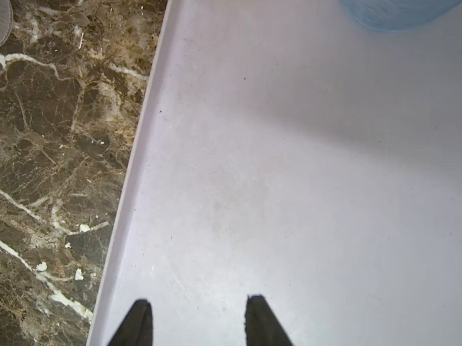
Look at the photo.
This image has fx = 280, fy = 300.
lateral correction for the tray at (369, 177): right
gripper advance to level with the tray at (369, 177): 9 cm
